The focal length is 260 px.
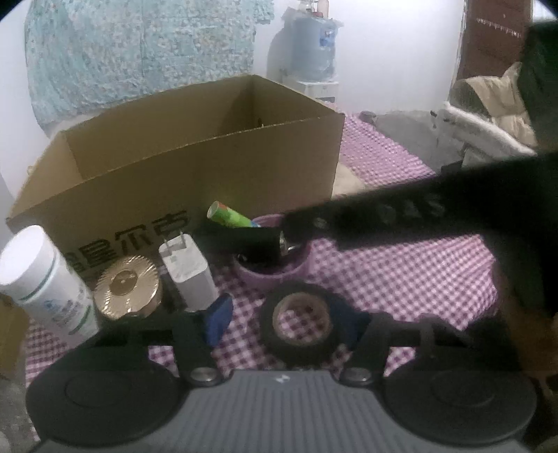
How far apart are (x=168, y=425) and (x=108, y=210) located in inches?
6.76

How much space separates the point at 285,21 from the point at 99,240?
5.254 ft

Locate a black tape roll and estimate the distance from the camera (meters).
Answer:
(302,319), 0.197 meters

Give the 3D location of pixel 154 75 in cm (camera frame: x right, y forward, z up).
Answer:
(-67.2, 104.0, 83.6)

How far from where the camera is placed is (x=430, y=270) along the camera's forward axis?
9.62 inches

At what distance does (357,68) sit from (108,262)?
1.946 meters

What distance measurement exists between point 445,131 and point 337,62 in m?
1.235

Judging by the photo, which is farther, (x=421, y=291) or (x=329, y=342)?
(x=421, y=291)

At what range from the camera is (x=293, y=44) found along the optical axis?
121.0cm

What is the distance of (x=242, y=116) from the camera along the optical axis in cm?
37.5

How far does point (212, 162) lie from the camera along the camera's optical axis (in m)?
0.186

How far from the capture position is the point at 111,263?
0.629ft

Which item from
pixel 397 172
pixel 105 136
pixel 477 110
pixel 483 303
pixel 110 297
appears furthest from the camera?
pixel 477 110

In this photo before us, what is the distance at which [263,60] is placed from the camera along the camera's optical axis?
1.290 m

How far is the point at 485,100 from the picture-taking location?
19.83 inches

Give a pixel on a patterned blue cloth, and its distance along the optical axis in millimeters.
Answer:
(140, 52), 912 millimeters

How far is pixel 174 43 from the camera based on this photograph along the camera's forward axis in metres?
0.970

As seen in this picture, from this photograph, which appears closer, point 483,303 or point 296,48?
point 483,303

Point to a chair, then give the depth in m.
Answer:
(488, 108), 0.508 m

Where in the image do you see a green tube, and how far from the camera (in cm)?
[232, 216], 21.1 cm

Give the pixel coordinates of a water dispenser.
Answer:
(314, 59)

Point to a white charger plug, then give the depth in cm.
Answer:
(188, 268), 17.4 cm

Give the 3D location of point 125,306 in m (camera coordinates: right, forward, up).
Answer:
(-0.117, 0.161, -0.052)
